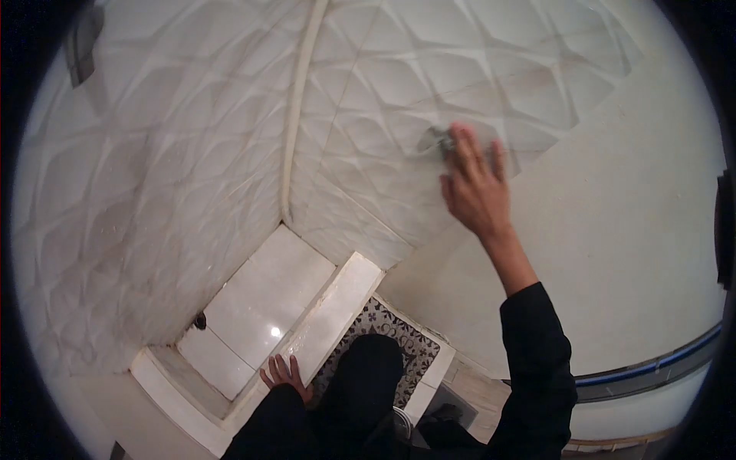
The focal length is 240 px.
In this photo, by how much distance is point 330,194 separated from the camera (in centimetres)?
57.5

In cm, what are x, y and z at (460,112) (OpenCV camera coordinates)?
(12.2, -16.1, 28.1)

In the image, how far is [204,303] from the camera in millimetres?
613

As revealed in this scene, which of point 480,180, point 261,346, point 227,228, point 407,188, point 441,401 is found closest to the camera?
point 480,180

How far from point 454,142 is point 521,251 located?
0.605ft

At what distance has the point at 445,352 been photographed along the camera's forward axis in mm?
850

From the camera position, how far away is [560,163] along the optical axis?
0.246 m

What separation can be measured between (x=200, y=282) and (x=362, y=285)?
47.7 centimetres

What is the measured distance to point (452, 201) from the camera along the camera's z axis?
0.344 metres

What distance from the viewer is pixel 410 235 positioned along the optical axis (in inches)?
20.86

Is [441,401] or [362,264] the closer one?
[362,264]

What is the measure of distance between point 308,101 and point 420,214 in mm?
317

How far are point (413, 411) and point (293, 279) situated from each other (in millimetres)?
684

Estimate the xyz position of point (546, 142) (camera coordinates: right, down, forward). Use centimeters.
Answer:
(23.3, -11.6, 23.5)

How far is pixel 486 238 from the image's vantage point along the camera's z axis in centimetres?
31.8

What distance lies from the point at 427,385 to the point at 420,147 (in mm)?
863

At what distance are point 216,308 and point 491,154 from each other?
2.844 ft

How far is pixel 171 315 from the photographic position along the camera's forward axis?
1.395 ft

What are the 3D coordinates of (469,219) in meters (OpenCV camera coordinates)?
(0.144, -0.015, 0.331)

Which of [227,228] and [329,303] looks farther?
[329,303]

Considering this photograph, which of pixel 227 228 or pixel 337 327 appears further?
pixel 337 327

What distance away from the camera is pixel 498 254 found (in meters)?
0.307

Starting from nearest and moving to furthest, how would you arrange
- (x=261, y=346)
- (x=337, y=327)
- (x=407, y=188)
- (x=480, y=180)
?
(x=480, y=180)
(x=407, y=188)
(x=337, y=327)
(x=261, y=346)
